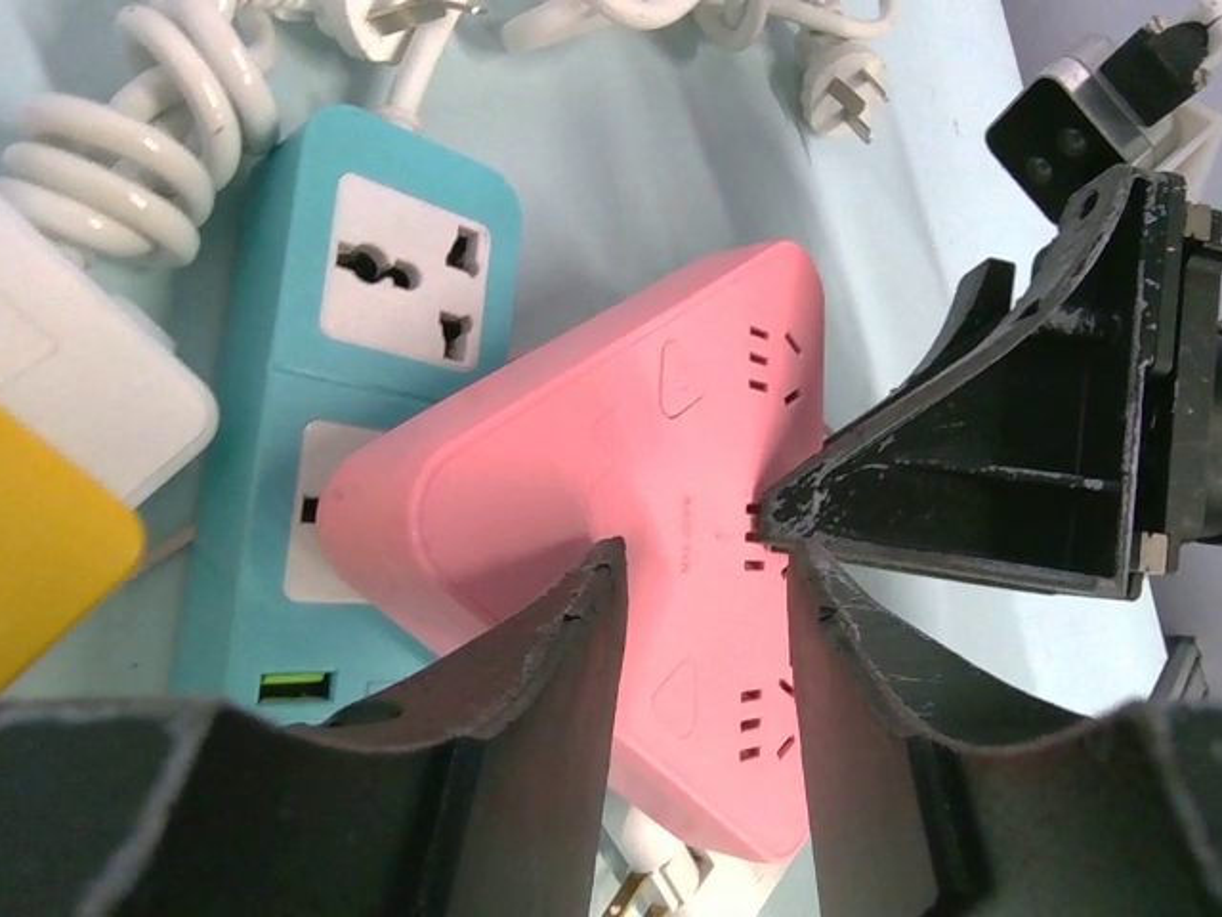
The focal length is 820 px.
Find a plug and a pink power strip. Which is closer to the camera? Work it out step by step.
Plug: pixel (846, 71), depth ~ 30.8 cm
Pink power strip: pixel (627, 434), depth ~ 16.1 cm
Comparison: 16.1 < 30.8
Answer: pink power strip
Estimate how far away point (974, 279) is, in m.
0.260
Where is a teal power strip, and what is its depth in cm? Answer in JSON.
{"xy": [367, 329], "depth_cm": 15.8}
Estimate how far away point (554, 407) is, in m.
0.148
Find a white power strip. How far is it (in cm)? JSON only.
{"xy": [8, 314], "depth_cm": 12.3}
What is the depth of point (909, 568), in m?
0.193
